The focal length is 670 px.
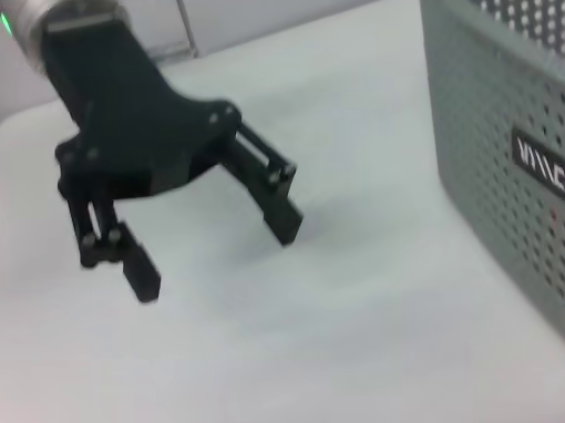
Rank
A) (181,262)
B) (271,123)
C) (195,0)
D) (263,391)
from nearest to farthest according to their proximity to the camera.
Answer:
(263,391), (181,262), (271,123), (195,0)

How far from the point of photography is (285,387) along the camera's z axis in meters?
0.366

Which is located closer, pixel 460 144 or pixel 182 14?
pixel 460 144

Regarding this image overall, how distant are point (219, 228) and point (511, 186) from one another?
220 mm

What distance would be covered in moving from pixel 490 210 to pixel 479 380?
95 mm

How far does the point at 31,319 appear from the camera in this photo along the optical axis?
1.496 feet

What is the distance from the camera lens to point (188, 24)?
2.410ft

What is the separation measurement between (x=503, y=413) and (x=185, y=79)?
50.1 centimetres

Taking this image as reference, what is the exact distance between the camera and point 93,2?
344 millimetres

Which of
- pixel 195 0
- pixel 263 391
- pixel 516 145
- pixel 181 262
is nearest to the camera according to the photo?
pixel 516 145

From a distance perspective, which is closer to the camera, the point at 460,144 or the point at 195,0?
the point at 460,144

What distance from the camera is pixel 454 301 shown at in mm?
389

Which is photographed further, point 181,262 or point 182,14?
point 182,14

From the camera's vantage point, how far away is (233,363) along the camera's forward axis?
38.7 cm

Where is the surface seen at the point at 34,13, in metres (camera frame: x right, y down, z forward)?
(-0.124, -0.099, 0.334)

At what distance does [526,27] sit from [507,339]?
0.225m

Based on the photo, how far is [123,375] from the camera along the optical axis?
39.7 cm

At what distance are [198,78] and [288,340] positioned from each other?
1.299 feet

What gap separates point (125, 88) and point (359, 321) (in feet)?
0.611

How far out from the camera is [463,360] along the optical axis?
355 millimetres

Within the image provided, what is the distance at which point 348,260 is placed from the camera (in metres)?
0.435

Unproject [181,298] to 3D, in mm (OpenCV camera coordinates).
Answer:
(-67, 57, 440)

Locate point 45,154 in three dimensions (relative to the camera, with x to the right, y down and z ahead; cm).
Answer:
(-22.7, -5.5, 64.3)
